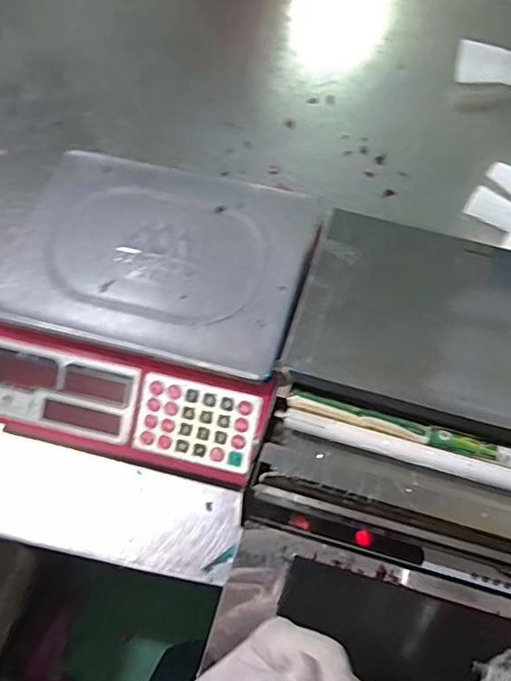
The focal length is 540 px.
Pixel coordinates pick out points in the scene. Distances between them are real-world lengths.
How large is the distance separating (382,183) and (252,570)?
528 millimetres

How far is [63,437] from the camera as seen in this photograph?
549mm

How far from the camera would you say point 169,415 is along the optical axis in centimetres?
53.5

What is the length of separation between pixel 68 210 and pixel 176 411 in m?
0.236

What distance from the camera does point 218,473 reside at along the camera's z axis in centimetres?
52.9

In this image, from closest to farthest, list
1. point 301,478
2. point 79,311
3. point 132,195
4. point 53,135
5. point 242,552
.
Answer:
point 301,478 < point 242,552 < point 79,311 < point 132,195 < point 53,135

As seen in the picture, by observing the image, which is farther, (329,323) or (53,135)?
(53,135)

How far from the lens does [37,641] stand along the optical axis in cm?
116.8

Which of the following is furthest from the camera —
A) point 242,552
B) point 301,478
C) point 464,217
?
point 464,217

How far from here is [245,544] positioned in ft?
1.449

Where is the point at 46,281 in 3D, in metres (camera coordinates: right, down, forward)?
(-0.197, -0.054, 0.542)

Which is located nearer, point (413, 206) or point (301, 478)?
point (301, 478)

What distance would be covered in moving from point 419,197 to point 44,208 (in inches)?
17.81

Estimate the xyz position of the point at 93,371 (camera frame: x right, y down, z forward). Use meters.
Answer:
(-0.158, 0.033, 0.552)

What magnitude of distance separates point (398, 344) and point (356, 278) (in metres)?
0.070

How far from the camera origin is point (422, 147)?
2.456 feet

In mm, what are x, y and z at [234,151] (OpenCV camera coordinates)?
(-26, -258, 776)

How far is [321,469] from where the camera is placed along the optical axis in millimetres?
403

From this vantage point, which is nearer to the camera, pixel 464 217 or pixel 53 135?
pixel 464 217

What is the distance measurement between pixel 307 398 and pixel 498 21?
2.579 ft

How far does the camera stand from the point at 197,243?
1.860ft

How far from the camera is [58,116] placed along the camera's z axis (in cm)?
79.9
